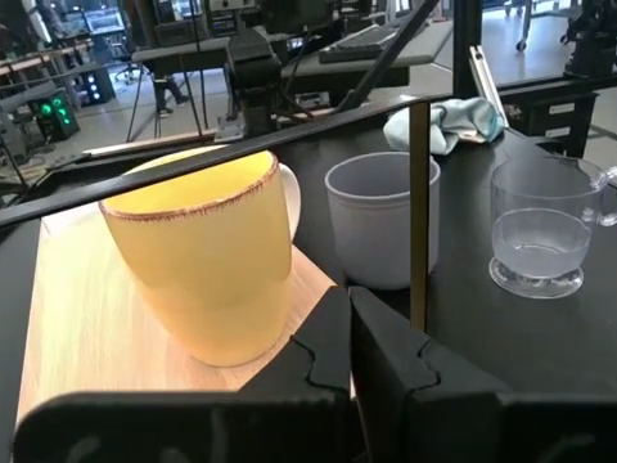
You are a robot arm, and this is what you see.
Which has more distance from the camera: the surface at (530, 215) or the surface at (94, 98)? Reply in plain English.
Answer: I'd go with the surface at (94, 98).
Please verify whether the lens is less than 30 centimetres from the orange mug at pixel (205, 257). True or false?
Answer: true
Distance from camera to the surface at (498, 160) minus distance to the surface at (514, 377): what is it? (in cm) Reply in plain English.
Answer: Depth difference is 26.8 centimetres.
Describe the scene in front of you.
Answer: My dark gripper is pointing at a black table, where a yellow mug with a brown rim sits on a light wooden board. To its right are a plain grey cup and a clear mug holding some liquid, with a crumpled cloth behind them. The background looks like a workshop or lab, with desks, stands and other equipment.
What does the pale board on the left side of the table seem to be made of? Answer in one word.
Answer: Wood
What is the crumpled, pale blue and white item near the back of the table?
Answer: A cloth
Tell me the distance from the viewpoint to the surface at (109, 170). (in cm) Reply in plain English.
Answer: Close to 70.4 centimetres.
